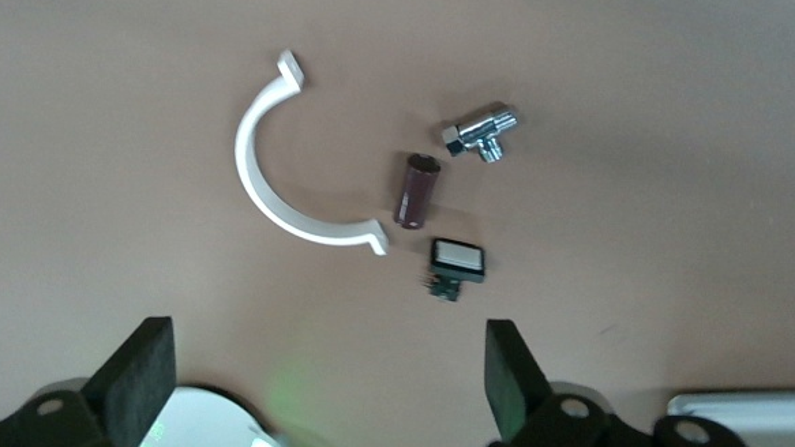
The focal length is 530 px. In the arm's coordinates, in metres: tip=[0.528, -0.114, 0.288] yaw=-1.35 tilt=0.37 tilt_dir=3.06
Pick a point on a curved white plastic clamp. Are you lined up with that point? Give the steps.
Curved white plastic clamp: pixel (323, 232)
Where the gripper would land: (390, 71)
Error right in the picture ~ -0.060 m
Error up in the picture ~ -0.154 m
Picture right, in the arm's axes = (cos(yaw), sin(yaw)) = (cos(-1.35), sin(-1.35)) = (0.219, -0.976)
Picture up, in the arm's axes = (-sin(yaw), cos(yaw)) = (0.976, 0.219)
Move = error right * picture right + error up * picture up = -0.060 * (0.219, -0.976) + (-0.154) * (0.976, 0.219) = (-0.163, 0.025) m
Target = tip + move = (0.528, -0.114) + (-0.163, 0.025) = (0.365, -0.089) m
Distance to move = sqrt((-0.163)**2 + 0.025**2) = 0.165 m
Lined up (within 0.02 m)? 0.165 >= 0.02, so no
